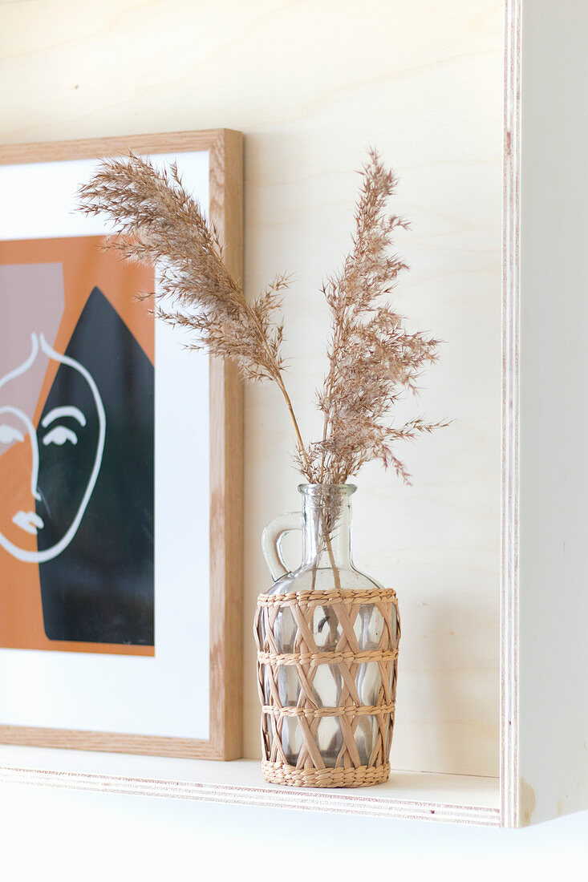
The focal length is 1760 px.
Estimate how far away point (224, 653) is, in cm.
132.9
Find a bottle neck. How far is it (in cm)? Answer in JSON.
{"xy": [326, 527], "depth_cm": 124.0}
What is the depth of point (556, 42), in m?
1.182
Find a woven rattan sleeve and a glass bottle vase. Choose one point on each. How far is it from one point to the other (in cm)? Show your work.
Woven rattan sleeve: pixel (310, 701), depth ≈ 121.4 cm
Glass bottle vase: pixel (325, 629), depth ≈ 122.2 cm
Difference in the image plane ≈ 4.9 cm
Depth difference = 122.2 − 121.4 = 0.8 cm
Straight-line distance = √(difference in the image plane² + depth difference²) = √(4.9² + 0.8²) = 5.0 cm
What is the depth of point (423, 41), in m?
1.312
